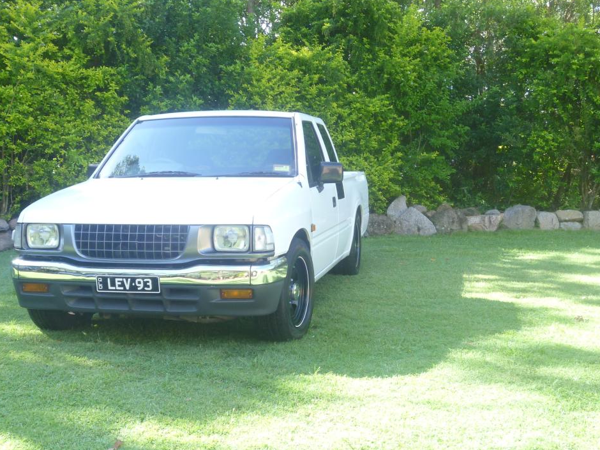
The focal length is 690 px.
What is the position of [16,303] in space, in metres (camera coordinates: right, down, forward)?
(-2.63, 0.73, 6.31)

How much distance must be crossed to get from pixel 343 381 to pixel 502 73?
34.6 feet

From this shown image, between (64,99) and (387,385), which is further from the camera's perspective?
(64,99)

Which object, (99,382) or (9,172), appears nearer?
(99,382)

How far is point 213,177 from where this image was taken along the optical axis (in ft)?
18.0

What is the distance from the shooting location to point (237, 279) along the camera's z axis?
177 inches

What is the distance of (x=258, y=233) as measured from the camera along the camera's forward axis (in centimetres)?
454

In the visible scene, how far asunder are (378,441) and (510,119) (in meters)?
10.4

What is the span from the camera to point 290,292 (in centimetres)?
495

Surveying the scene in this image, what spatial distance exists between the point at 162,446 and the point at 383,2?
11038 mm

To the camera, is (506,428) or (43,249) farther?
(43,249)

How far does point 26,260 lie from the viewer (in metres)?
4.82

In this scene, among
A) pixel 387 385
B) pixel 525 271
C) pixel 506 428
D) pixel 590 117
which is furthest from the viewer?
pixel 590 117

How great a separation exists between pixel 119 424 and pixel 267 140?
306 centimetres

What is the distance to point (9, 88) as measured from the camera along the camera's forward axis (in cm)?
986

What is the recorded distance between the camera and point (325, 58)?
39.3 ft

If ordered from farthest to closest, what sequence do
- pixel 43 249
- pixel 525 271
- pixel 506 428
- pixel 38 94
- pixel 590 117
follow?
1. pixel 590 117
2. pixel 38 94
3. pixel 525 271
4. pixel 43 249
5. pixel 506 428

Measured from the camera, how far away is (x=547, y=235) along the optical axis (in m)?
11.9

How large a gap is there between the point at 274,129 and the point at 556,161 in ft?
28.2

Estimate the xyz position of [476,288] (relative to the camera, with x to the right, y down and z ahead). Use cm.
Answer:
(183, 66, 725)

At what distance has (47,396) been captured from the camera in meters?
3.80

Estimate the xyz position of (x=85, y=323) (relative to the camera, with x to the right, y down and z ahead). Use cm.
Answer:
(-171, 78, 545)

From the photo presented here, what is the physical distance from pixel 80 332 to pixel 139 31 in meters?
6.82
